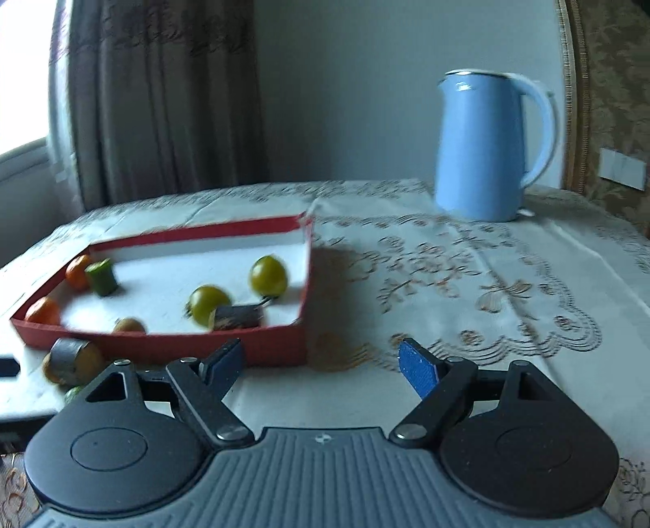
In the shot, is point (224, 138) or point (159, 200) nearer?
point (159, 200)

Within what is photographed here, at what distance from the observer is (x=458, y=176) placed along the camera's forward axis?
0.41m

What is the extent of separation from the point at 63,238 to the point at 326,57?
1.09 m

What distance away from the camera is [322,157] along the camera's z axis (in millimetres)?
1203

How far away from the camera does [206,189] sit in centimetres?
110.8

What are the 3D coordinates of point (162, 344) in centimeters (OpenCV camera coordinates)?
(-10.6, 4.9, 17.7)

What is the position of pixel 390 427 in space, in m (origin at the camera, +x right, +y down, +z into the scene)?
(0.037, 0.086, 0.147)

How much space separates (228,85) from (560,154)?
1.27 metres

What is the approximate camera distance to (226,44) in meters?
1.00

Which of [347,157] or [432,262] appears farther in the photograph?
[347,157]

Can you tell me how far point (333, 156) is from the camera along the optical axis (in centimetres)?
117.6

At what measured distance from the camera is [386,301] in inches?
9.92

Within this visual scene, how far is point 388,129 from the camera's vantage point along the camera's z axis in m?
1.02

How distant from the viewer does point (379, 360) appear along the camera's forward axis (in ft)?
0.64

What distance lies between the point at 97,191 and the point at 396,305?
92.8 centimetres

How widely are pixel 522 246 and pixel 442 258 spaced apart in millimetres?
128

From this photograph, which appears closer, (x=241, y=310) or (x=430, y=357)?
(x=430, y=357)

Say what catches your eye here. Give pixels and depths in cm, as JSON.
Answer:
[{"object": "embroidered tablecloth", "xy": [467, 284], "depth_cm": 26.0}, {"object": "red tray", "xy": [280, 345], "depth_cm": 18.3}, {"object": "blue kettle", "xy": [492, 146], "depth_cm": 36.3}]
